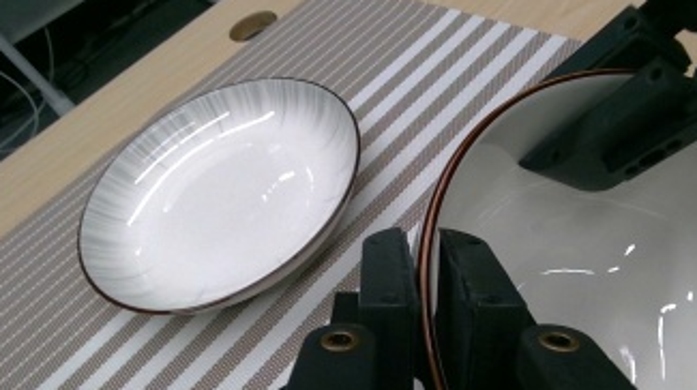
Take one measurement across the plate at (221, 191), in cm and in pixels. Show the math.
Real size: about 17.6 cm
Edges: (93, 283), (350, 111)
Size in the image = sqrt((350 - 93)^2 + (283 - 111)^2) = 309 px
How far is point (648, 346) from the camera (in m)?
0.142
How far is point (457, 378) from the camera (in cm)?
7.5
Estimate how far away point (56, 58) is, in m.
1.844
